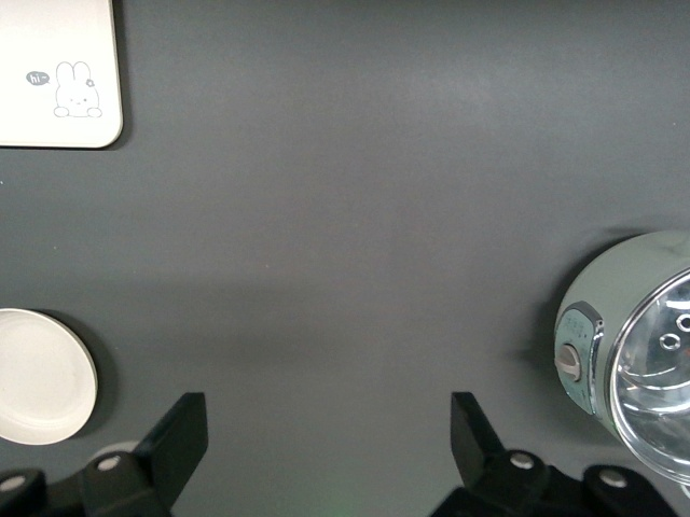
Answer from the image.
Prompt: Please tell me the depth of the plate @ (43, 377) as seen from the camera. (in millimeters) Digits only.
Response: 575

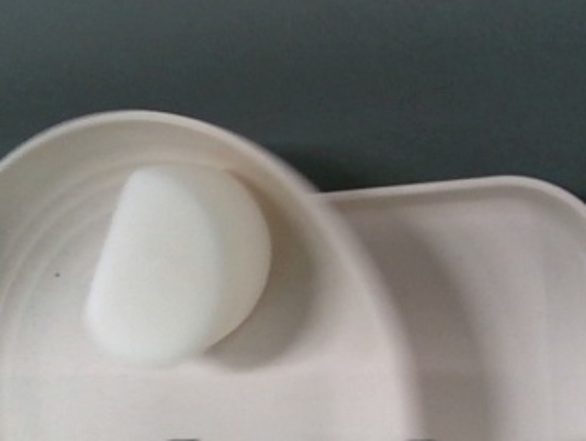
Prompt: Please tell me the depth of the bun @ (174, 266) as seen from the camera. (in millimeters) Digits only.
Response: 214

